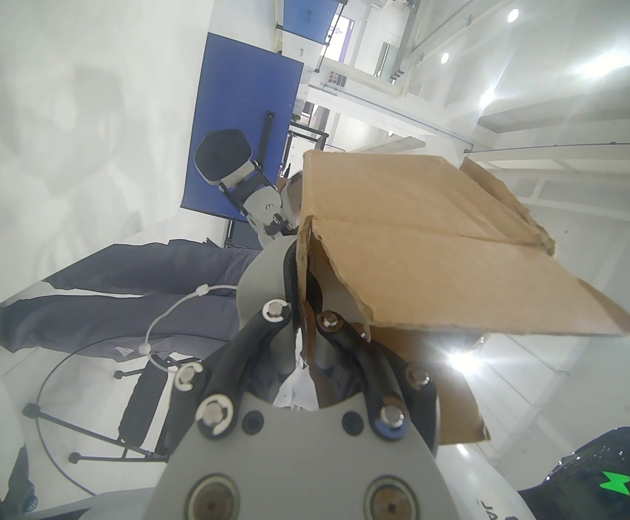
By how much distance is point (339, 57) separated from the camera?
5.718 metres

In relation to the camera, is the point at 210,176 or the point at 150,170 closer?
the point at 210,176

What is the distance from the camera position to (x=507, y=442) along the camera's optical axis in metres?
3.966

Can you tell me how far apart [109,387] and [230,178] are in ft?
6.519

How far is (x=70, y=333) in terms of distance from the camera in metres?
0.629

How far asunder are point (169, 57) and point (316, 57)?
21.143ft

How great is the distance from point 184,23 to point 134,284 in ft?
2.549

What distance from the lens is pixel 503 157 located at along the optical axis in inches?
188.90

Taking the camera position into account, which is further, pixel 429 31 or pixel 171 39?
pixel 429 31

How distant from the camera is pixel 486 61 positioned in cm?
432.2

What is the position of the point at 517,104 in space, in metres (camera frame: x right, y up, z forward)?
(4.158, 3.063, 4.276)

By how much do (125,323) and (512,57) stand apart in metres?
6.555

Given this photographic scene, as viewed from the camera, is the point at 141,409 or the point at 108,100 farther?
the point at 141,409

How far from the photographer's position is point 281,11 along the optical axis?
4.032m

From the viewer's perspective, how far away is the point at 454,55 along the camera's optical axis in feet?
16.062

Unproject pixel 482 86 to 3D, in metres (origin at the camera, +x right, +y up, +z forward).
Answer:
(3.770, 3.687, 4.702)

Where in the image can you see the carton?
(418, 237)

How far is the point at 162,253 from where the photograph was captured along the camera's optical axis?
2.702 ft
